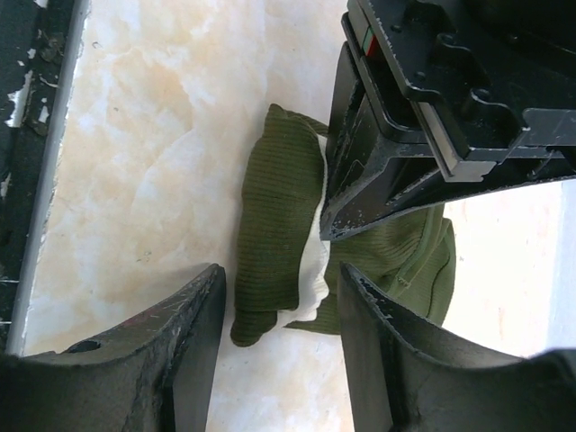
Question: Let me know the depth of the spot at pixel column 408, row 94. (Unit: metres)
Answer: Around 0.089 metres.

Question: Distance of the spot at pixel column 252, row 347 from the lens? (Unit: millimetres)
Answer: Around 167 millimetres.

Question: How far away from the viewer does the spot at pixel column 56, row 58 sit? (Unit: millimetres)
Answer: Around 109 millimetres.

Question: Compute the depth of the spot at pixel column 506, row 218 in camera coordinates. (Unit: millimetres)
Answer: Around 414 millimetres.

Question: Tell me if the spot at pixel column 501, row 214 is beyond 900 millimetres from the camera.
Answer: No.

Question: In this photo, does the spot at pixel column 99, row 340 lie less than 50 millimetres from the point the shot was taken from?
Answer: No.

